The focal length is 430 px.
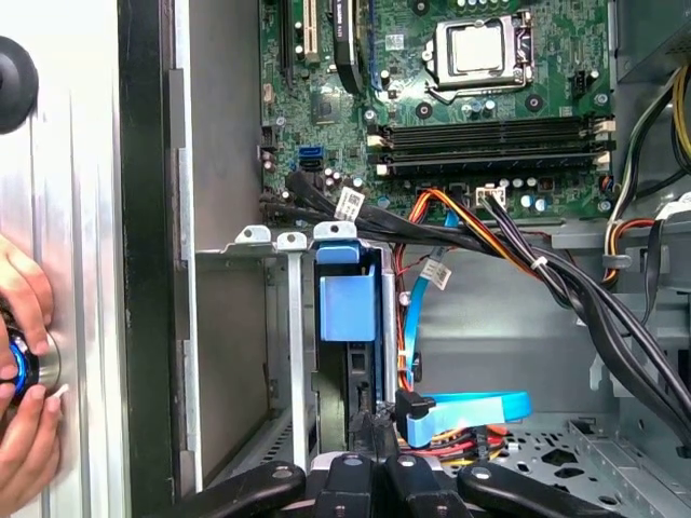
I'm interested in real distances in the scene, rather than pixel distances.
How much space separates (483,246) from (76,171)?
0.34 metres

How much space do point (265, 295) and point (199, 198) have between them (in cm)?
12.7

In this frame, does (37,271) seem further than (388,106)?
Yes

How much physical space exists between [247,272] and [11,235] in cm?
24.0

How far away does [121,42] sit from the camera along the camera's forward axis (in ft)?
0.54

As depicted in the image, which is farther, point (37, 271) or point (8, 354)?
point (37, 271)

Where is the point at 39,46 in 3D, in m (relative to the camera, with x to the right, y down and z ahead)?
(-0.265, -0.188, 0.366)

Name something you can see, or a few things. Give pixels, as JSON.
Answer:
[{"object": "blue flat cable", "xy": [475, 410]}]

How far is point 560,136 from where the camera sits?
0.935 feet

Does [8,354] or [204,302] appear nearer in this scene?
[204,302]

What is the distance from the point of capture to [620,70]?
0.29 m

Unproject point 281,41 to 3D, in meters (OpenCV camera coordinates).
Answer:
(-0.048, -0.166, 0.316)

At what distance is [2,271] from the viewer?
33.7 centimetres

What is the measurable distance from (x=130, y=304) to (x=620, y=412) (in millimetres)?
315

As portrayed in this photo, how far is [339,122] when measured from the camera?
31.2 cm

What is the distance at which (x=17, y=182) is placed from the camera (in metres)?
0.37

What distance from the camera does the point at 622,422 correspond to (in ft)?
0.95

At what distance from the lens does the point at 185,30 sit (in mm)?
169
